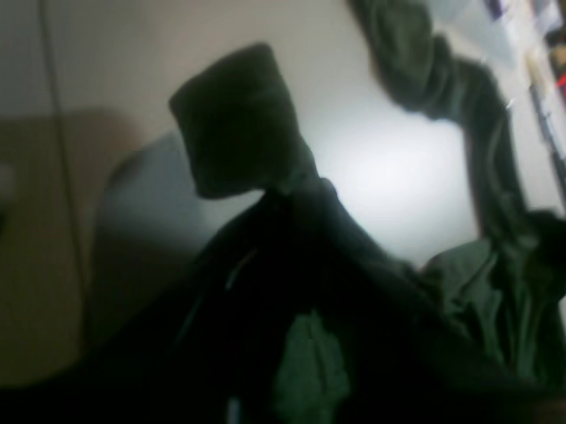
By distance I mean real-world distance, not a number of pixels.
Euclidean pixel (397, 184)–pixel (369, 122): 2 inches
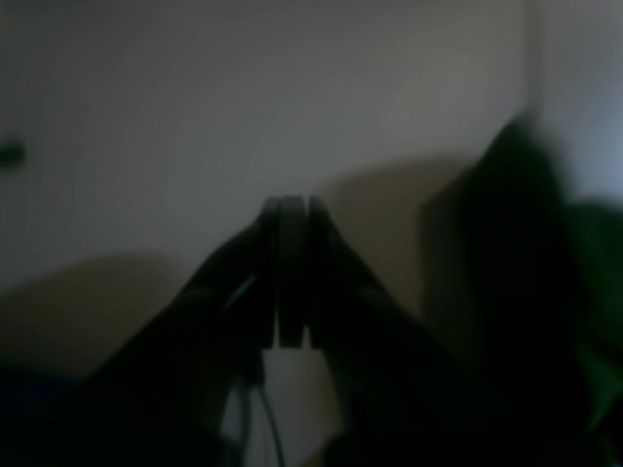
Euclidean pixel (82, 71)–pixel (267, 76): 3 inches
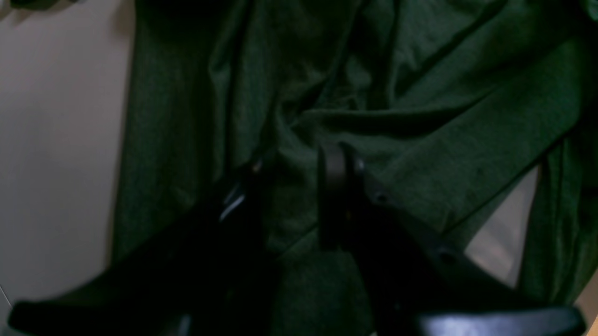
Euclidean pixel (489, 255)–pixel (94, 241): 10 inches
